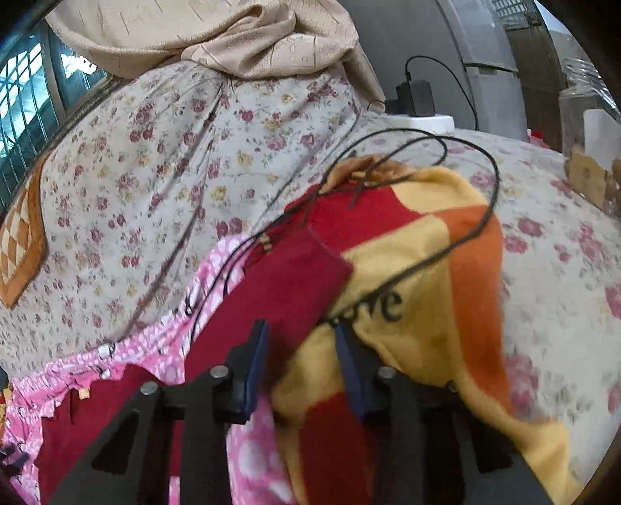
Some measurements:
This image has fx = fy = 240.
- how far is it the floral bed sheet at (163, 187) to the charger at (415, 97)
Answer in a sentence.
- The charger at (415, 97) lies at a distance from the floral bed sheet at (163, 187) of about 45 centimetres.
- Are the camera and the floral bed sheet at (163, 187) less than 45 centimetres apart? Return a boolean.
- true
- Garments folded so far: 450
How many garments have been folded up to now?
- 450 garments
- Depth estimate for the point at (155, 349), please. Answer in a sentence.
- In camera coordinates, the point at (155, 349) has a depth of 31 centimetres.
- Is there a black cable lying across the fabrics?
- Yes, there is.
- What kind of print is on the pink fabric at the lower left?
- It has a print of spots in white and darker tones on pink.
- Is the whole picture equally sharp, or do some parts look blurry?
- Some parts look soft, especially the dark gripper jaws near the bottom.
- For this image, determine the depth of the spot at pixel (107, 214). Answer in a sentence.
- The z-distance from the camera to the spot at pixel (107, 214) is 33 centimetres.
